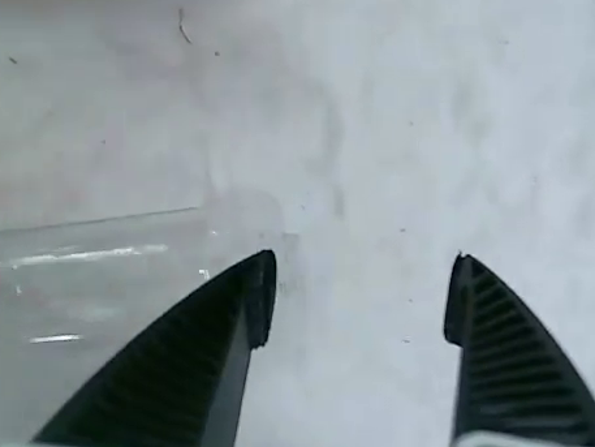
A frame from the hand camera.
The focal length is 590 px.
distance from camera to the white counter near (x=548, y=56)? In cm, please. Reply in plain English. Answer: In camera coordinates, the white counter near (x=548, y=56) has a depth of 16.7 cm.
Tell me if the surface at (x=25, y=110) is nearer to the camera than 50 cm. Answer: Yes
Could you check if the surface at (x=279, y=7) is closer to the camera than 30 cm? Answer: Yes
